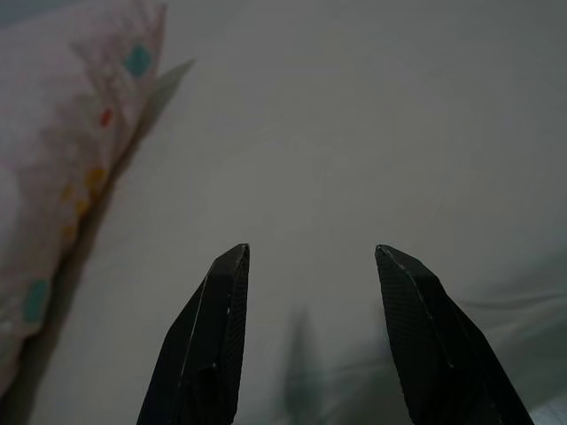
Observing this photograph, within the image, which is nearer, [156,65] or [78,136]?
[78,136]

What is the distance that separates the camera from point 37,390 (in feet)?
0.895

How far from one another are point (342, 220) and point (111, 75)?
0.263 metres

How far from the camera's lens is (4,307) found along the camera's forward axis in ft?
0.809

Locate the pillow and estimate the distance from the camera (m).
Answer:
(61, 151), 0.296 m

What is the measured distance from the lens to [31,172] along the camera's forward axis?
274 mm

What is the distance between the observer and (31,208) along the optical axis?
0.884 ft

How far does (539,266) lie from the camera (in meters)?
0.213

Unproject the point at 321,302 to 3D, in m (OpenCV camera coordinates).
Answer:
(0.025, 0.063, 0.234)

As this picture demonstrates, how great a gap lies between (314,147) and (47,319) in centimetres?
28.2

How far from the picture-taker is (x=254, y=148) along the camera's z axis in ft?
1.155

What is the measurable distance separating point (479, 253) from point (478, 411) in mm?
174

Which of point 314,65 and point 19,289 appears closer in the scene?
point 19,289

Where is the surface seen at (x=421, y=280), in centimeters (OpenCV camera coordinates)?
(3.3, 1.8, 8.6)

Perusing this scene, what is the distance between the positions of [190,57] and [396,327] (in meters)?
0.544

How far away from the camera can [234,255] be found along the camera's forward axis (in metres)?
0.103

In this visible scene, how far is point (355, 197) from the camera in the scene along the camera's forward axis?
27.2 cm

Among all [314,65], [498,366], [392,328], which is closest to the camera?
[498,366]
